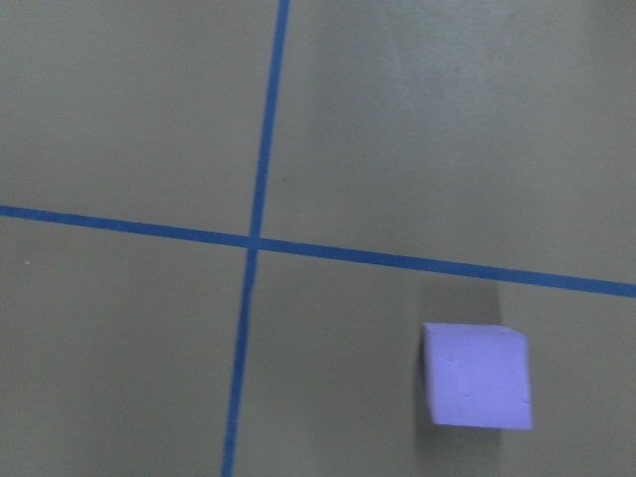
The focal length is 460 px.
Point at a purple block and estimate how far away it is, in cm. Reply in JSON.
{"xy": [478, 380], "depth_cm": 29.9}
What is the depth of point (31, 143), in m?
0.429
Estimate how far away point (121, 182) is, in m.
0.414
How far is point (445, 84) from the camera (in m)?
0.384
